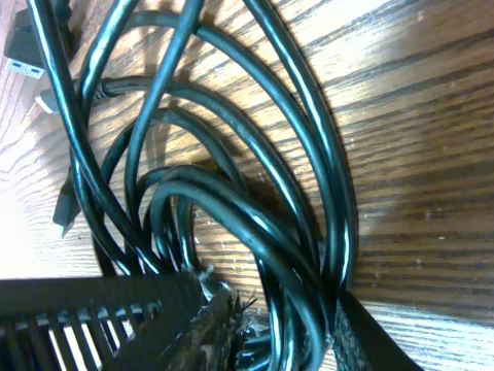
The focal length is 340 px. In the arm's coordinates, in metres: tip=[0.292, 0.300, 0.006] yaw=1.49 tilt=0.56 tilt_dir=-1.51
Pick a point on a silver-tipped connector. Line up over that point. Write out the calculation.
Silver-tipped connector: at (26, 54)
Going straight down, the gripper lands at: (292, 304)
Error right in the image ≈ -0.133 m
Error up in the image ≈ 0.057 m
Image right, in the arm's axes = (cos(yaw), sin(yaw)) = (cos(1.49), sin(1.49)) = (0.081, 0.997)
Image up, in the arm's axes = (-sin(yaw), cos(yaw)) = (-0.997, 0.081)
Move = error right · image right + error up · image up = -0.133 · (0.081, 0.997) + 0.057 · (-0.997, 0.081) = (-0.068, -0.128) m
Goal = tip + move = (0.292, 0.300) + (-0.068, -0.128) = (0.224, 0.172) m
Length of the move = √((-0.068)² + (-0.128)²) = 0.145 m
Lined up before moving (within 0.02 m)? 0.145 ≥ 0.02, so no
